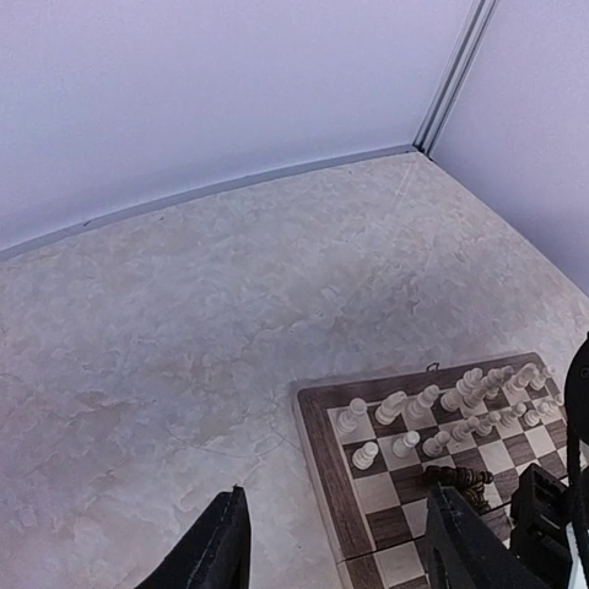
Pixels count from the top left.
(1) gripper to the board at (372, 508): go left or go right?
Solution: right
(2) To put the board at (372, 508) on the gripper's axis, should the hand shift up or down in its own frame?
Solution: down
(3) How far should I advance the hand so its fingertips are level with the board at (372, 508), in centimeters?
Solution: approx. 13.4 cm
